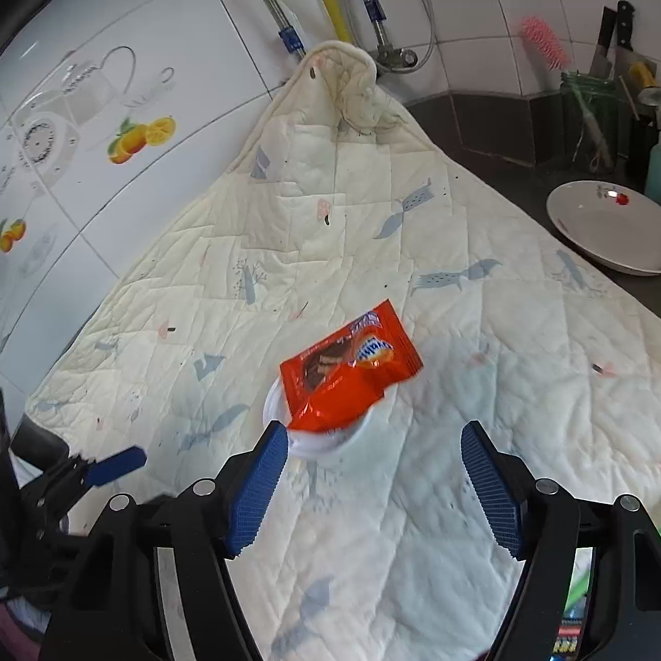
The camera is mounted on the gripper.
| the wrapper measured length | 4 inches |
| front-most of the wrapper, the white bowl | The wrapper |
